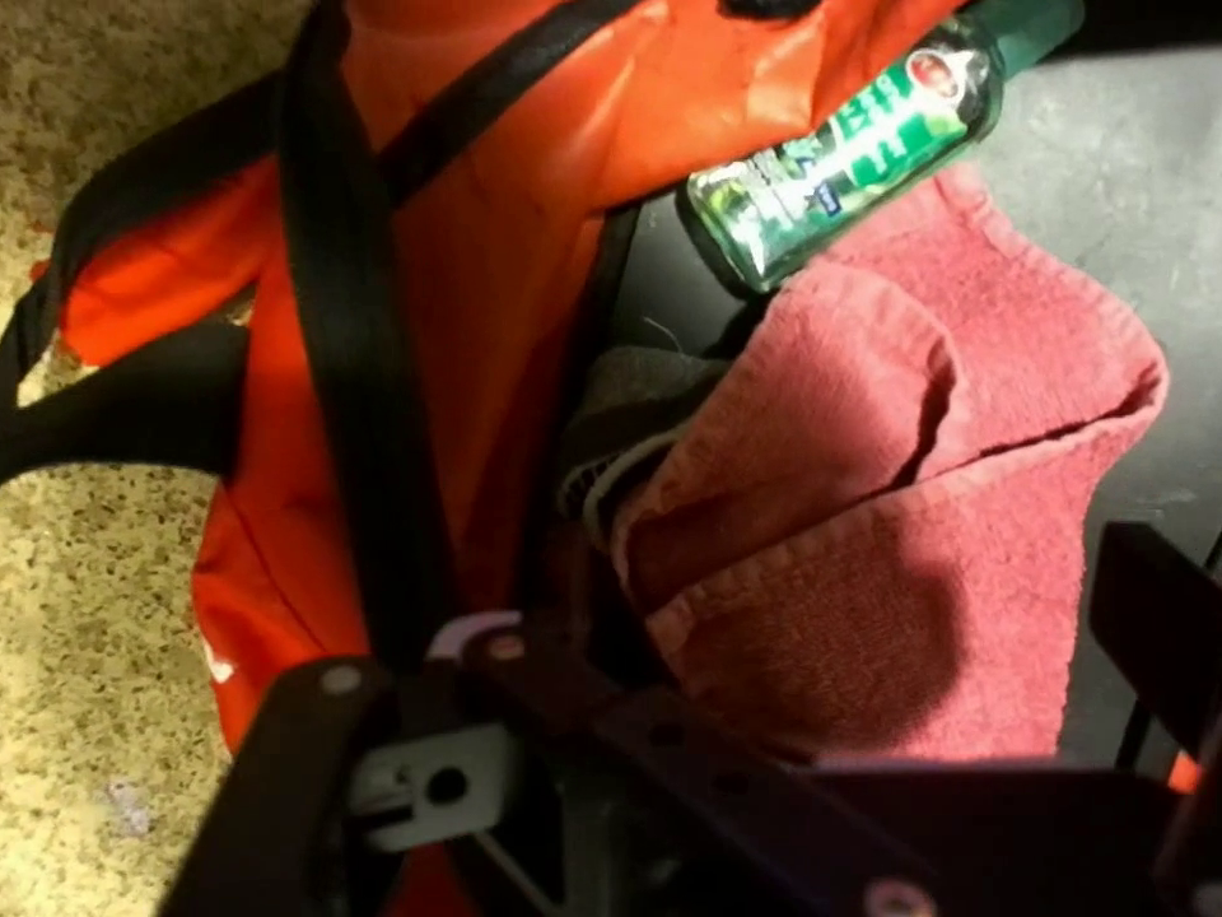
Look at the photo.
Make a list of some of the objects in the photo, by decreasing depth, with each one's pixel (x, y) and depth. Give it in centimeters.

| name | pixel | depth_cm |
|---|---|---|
| green bottle | [766, 212] | 25.7 |
| pink washcloth | [867, 535] | 24.0 |

